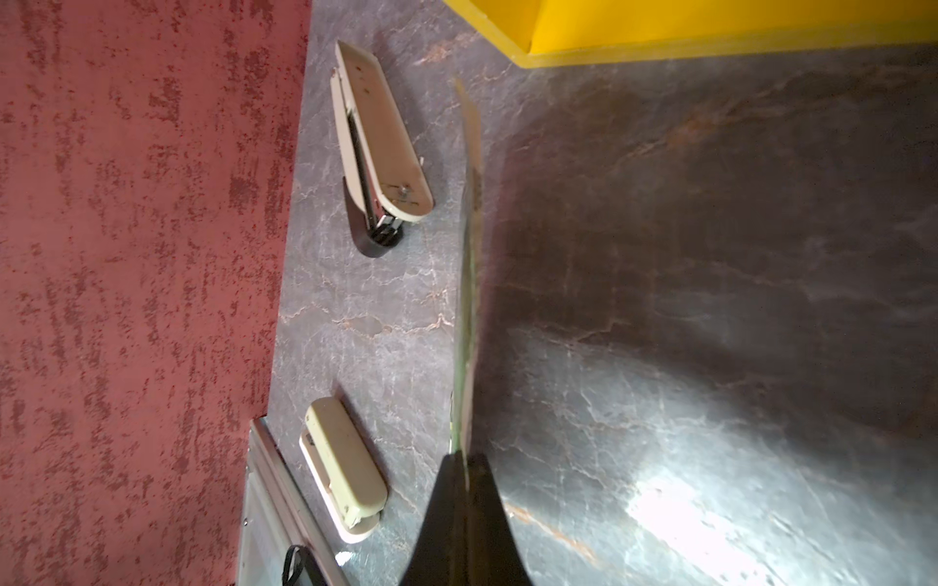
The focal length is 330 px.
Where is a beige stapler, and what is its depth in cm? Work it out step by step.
Position in the image: (346, 467)
Edges: (315, 481), (370, 455)
Apparent span = √((370 - 315)² + (481 - 455)²) = 61 px
Actual span ≈ 5.0 cm
Distance from the camera = focal length × actual span / apparent span = 330 × 5.0 / 61 = 27.0 cm
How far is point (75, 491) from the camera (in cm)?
37.3
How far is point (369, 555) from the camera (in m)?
0.268
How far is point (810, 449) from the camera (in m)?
0.097
